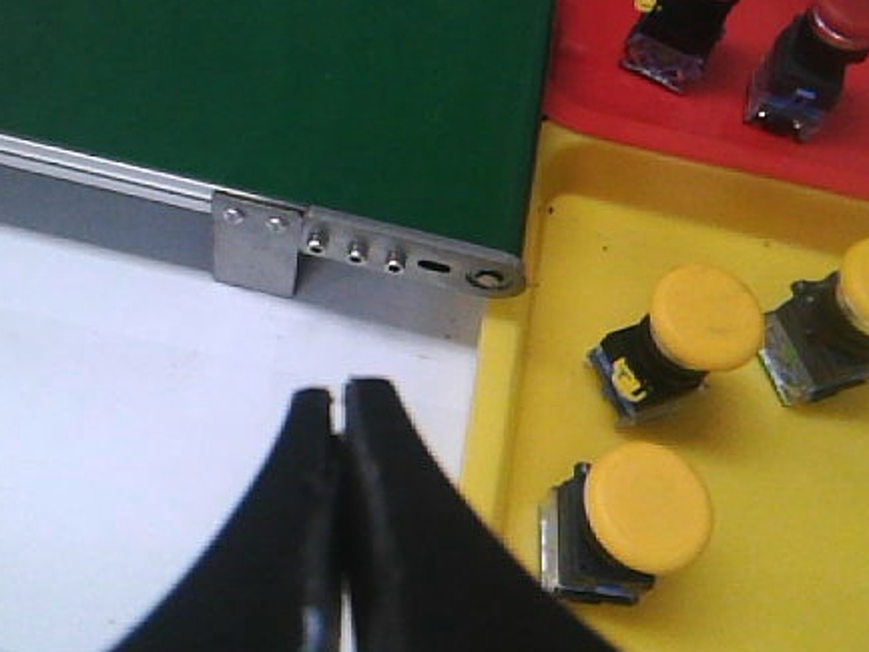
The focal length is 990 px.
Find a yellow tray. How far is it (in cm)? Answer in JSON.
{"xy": [837, 576], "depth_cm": 36.1}
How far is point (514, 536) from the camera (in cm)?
35.7
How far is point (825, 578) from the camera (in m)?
0.360
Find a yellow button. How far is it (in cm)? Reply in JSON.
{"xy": [647, 500], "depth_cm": 29.4}
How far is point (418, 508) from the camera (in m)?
0.085
